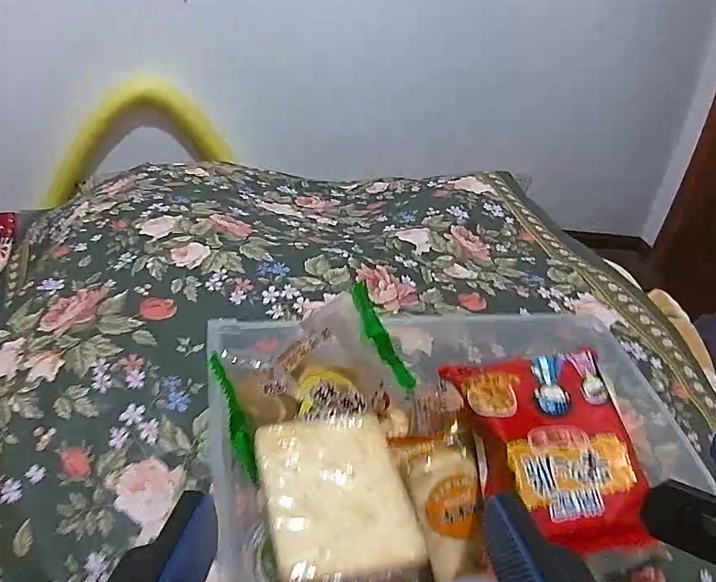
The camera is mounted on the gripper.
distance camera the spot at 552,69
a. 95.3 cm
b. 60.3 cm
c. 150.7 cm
c
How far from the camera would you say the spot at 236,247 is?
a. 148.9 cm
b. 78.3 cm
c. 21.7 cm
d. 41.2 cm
d
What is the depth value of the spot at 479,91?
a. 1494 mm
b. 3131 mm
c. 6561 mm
a
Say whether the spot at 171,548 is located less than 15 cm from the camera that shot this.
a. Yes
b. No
a
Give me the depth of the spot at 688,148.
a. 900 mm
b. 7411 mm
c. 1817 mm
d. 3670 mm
c
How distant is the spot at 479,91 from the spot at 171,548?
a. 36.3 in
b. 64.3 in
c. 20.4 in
b
